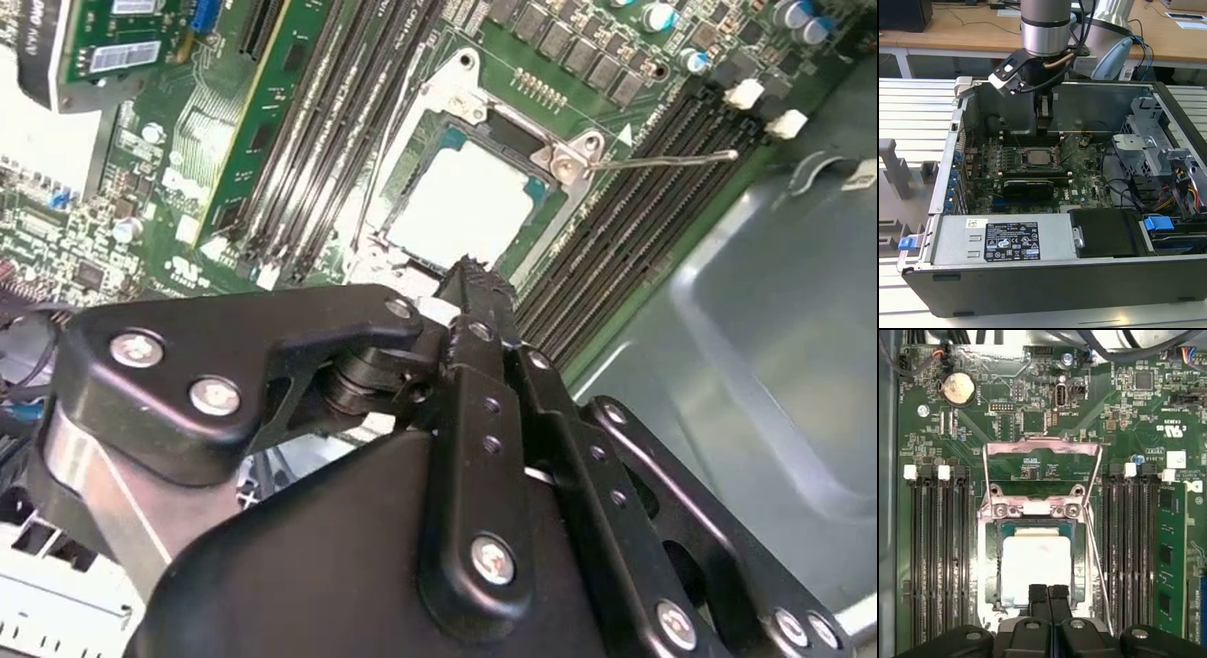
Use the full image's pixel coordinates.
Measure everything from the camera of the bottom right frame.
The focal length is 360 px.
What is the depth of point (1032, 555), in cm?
22.7
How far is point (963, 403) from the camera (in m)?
0.232
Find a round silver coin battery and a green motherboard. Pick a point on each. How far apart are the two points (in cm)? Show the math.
Round silver coin battery: at (958, 387), depth ≈ 23.0 cm
Green motherboard: at (1130, 422), depth ≈ 24.0 cm
Gap across the image ≈ 11.5 cm
Depth gap = 24.0 - 23.0 = 1.0 cm
Straight-line distance = sqrt(gap across the image^2 + depth gap^2) = sqrt(11.5^2 + 1.0^2) = 11.5 cm
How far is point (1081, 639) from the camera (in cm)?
10.1
